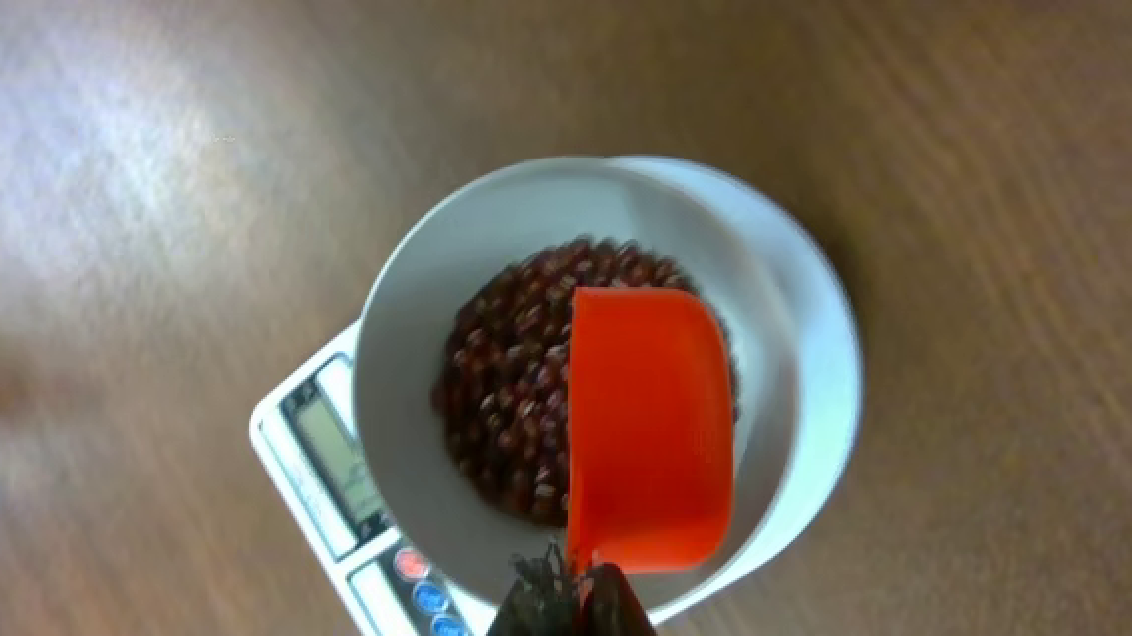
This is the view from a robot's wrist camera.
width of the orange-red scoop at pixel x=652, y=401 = 2.9 cm
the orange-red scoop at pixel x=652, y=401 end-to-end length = 5.1 cm
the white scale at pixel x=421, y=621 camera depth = 25.0 cm
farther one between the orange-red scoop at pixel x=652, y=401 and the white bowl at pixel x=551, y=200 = the white bowl
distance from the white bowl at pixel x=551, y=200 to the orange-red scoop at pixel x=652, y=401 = 9.3 cm
